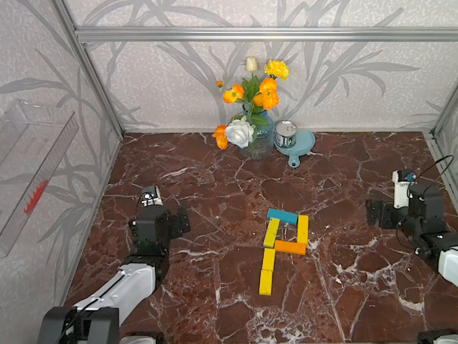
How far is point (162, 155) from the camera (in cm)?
116.7
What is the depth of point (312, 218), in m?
1.00
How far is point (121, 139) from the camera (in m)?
1.25
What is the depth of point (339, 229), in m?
0.98
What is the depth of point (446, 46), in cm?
101.6
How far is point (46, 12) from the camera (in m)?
0.87
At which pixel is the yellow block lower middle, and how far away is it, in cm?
(269, 254), 91.7 cm
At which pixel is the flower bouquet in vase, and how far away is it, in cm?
(250, 132), 84.8 cm
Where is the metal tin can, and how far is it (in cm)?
(286, 131), 116.2 cm
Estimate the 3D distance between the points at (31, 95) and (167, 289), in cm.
59.3
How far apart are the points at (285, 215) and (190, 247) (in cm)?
29.2
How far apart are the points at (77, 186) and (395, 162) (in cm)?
102.9
